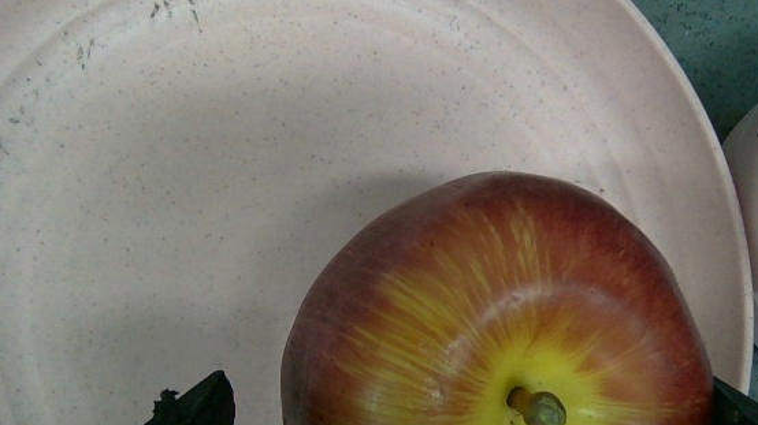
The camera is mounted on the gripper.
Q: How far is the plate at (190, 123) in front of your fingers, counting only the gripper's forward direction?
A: About 0.074 metres
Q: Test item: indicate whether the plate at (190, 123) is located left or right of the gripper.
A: Left
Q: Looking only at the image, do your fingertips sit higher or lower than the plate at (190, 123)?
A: Lower
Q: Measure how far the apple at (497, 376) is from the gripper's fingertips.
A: About 0.022 metres
